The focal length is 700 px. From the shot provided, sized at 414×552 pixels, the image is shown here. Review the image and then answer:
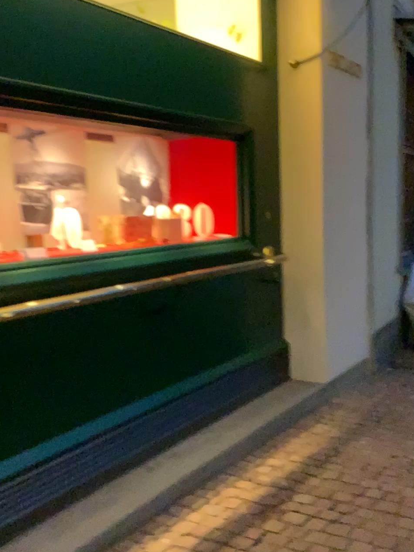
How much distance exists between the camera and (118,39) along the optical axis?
3.29 metres

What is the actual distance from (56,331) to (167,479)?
959 millimetres

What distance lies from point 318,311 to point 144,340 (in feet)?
5.72

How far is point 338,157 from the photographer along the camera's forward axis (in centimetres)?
494

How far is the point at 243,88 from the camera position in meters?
4.53

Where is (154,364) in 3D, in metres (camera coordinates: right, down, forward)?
(-0.27, 0.46, 3.61)

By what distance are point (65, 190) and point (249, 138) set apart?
1.32 m

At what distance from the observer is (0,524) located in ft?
8.68

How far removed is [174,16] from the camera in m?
4.25

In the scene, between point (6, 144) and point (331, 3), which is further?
point (331, 3)

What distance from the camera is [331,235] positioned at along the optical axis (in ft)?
16.2

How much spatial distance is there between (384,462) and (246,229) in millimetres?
1691

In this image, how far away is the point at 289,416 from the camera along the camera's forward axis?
4.43 metres

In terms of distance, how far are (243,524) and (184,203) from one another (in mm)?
2281

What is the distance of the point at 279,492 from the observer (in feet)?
11.1

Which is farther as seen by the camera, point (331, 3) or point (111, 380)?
point (331, 3)

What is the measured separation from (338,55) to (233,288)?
1.85 m

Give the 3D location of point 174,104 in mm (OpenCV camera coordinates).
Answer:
(-172, -898, 3706)

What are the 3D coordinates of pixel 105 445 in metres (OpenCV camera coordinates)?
(-0.47, 0.79, 3.22)

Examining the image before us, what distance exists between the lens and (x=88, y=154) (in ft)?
13.1
